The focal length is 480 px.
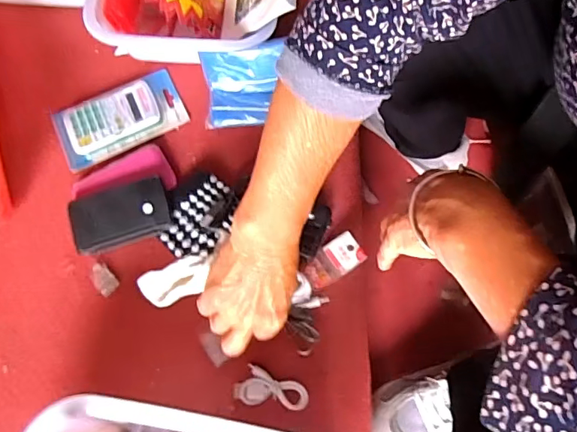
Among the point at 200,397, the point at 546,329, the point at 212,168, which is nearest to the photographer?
the point at 546,329

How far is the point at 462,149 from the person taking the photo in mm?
646

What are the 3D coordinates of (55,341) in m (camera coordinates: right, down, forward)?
(-0.226, 0.119, 0.524)

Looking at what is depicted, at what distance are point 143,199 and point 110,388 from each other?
0.184m

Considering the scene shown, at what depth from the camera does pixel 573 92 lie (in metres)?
0.252

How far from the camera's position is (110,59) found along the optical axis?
0.609 m

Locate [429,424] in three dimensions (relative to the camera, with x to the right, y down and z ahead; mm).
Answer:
(171, 244, 589)

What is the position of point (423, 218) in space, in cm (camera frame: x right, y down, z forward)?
(8.8, 0.0, 30.4)

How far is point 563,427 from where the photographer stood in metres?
0.229

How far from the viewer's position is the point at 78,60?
624mm

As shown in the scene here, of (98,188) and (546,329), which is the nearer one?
(546,329)

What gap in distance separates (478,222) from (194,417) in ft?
0.937

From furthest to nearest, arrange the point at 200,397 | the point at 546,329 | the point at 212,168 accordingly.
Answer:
the point at 212,168 > the point at 200,397 > the point at 546,329

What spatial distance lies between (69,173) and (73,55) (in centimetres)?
16.8

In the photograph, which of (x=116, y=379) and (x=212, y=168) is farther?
(x=212, y=168)

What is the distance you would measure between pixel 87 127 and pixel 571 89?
50.0 cm

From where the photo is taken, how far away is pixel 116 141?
22.30 inches

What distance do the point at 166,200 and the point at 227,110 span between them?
4.91 inches

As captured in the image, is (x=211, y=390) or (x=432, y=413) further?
(x=432, y=413)

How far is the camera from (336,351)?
509 mm

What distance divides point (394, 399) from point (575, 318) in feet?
1.328

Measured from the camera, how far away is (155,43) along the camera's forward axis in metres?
0.539

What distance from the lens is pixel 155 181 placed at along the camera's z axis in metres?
0.531
